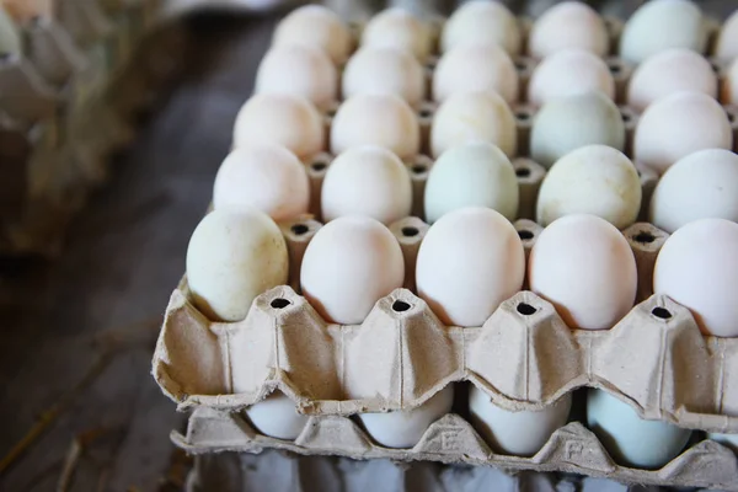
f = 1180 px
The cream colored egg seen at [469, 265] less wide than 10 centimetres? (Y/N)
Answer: Y
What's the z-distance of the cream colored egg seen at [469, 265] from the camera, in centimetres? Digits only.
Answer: 50.2
